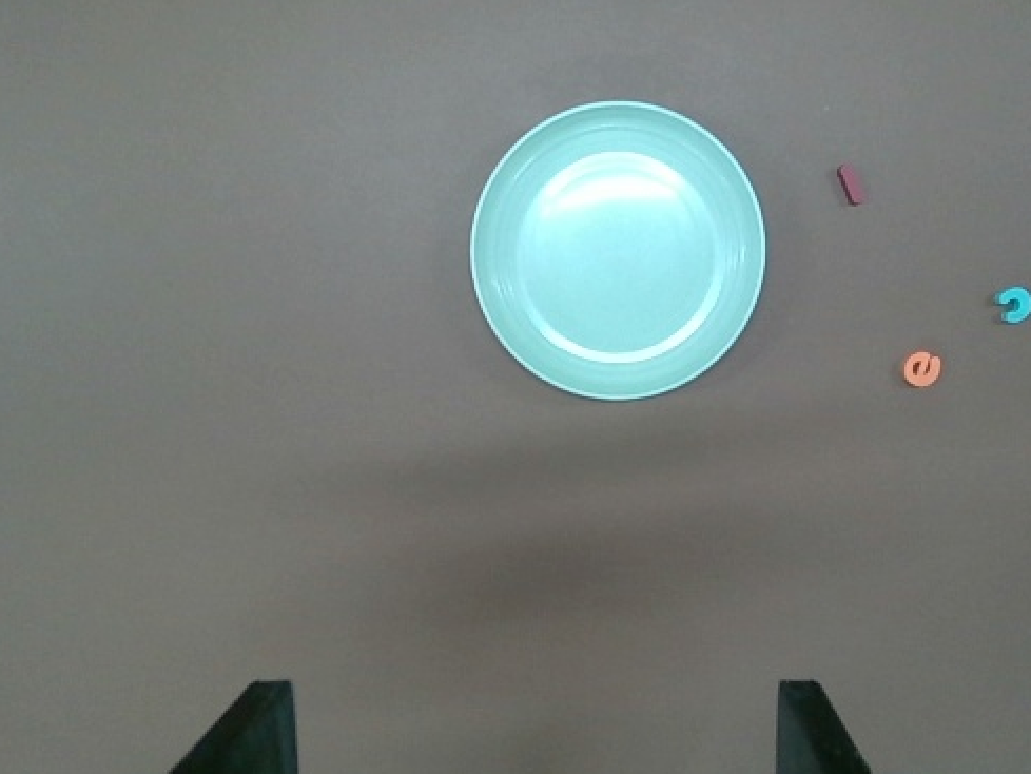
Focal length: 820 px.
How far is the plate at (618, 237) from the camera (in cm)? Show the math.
True size ≈ 19.8 cm
Opposite edges: (617, 102), (617, 399)
Size in pixels = 399 - 102 = 297 px
Depth = focal length · true size / size in pixels = 820 · 19.8 / 297 = 54.7 cm
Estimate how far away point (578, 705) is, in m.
0.620
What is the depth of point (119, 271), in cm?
56.6
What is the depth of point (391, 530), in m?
0.597
